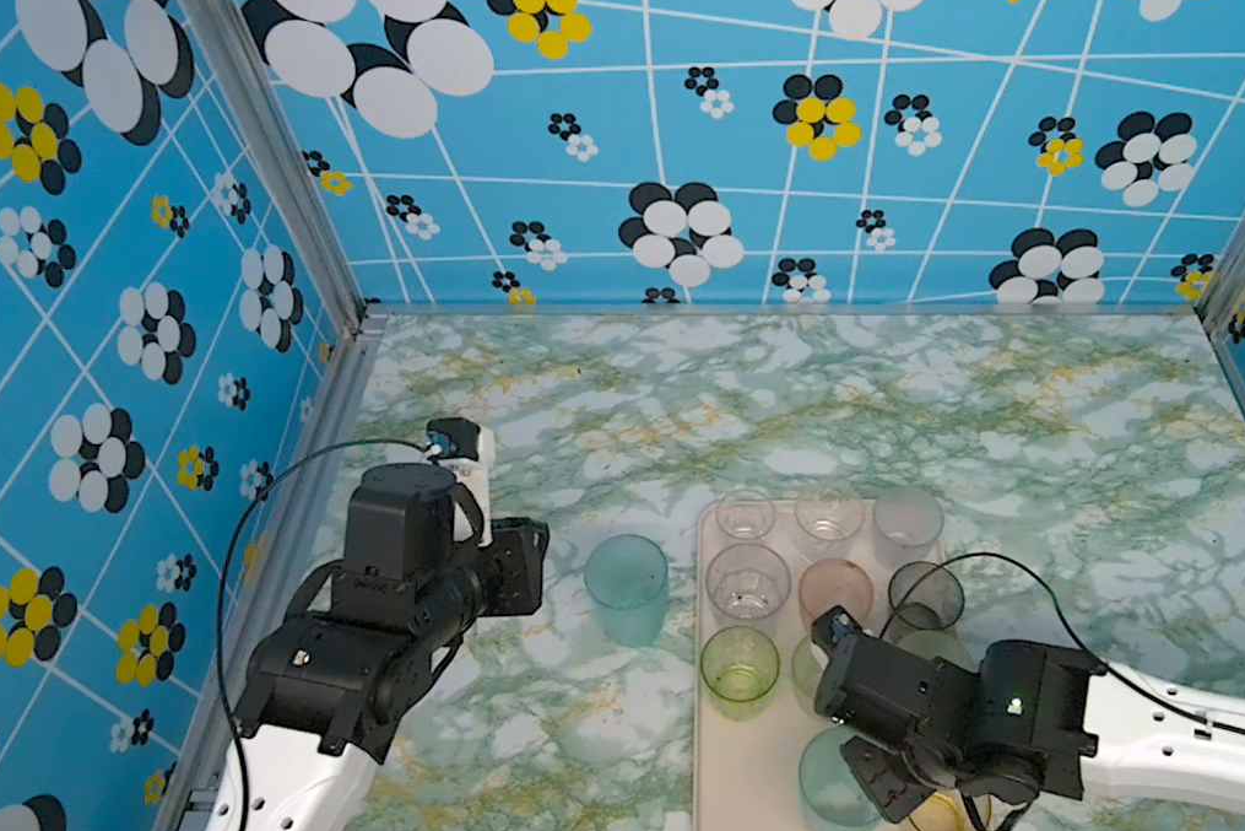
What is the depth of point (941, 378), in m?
1.155
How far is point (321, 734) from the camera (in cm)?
46.7
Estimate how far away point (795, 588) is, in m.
0.877
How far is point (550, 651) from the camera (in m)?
0.927
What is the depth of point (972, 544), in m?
1.004
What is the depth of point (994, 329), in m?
1.215
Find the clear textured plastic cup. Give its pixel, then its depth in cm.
(898, 516), 93.7 cm
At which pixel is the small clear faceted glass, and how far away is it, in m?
(827, 516), 0.881 m
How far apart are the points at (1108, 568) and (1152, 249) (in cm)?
45.9
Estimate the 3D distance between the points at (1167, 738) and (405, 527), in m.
0.438
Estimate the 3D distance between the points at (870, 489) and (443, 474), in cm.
59.2
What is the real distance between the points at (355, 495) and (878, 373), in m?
0.764
